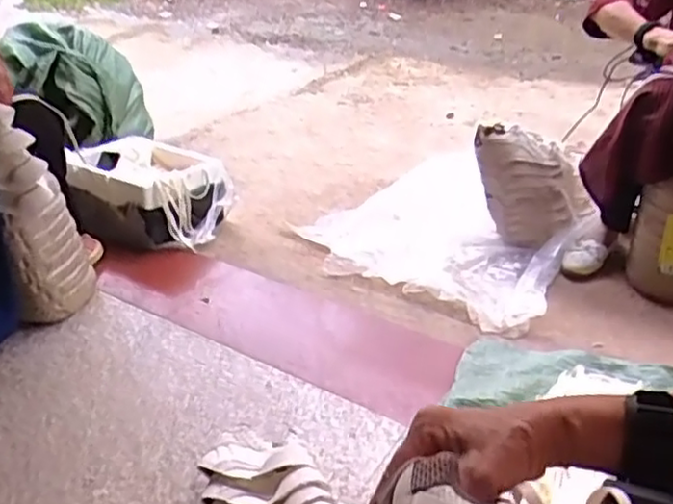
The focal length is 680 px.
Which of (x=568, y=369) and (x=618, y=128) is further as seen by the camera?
(x=618, y=128)

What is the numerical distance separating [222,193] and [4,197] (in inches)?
25.06

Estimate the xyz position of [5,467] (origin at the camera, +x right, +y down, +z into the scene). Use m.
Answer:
(-0.557, 0.364, 1.156)

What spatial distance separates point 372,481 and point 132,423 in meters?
0.446

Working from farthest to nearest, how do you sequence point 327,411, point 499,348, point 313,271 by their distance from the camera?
point 313,271 > point 499,348 > point 327,411

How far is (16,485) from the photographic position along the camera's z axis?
112.2 cm

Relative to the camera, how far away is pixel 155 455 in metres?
1.137

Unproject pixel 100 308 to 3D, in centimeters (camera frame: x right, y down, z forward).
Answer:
(-51.7, 12.4, 150.2)

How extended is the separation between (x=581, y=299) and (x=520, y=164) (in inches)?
14.69

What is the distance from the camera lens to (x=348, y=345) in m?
1.351

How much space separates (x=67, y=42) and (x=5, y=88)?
39.47 inches

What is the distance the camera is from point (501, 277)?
160.5 centimetres

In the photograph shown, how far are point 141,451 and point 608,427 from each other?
3.031 ft

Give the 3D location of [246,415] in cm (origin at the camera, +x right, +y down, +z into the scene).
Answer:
(-15.9, 29.0, 120.7)

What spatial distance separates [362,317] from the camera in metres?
1.440

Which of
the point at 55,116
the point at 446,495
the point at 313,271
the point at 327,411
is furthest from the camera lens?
the point at 313,271

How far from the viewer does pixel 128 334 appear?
143.1cm

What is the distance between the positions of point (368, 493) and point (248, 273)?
0.685 metres

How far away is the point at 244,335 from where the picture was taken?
138.7 centimetres

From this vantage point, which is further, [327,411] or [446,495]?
[327,411]

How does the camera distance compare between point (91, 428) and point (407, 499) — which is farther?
point (91, 428)

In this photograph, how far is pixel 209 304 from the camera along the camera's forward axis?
1.484 metres

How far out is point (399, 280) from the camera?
5.107ft
